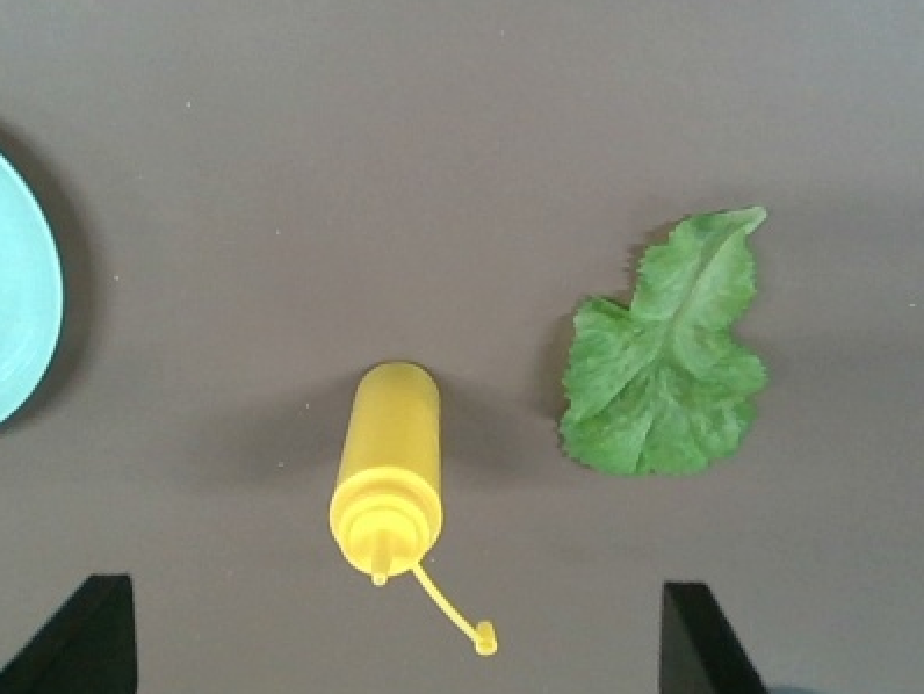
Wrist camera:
(1) Drawing a vertical divider line midway between the yellow squeeze bottle at (384,504) and the leaf, which side of it is the leaf on, left or right?
Solution: right
(2) Trimming one side off the image so that the leaf stays in, which side goes, the left or right?
Solution: left
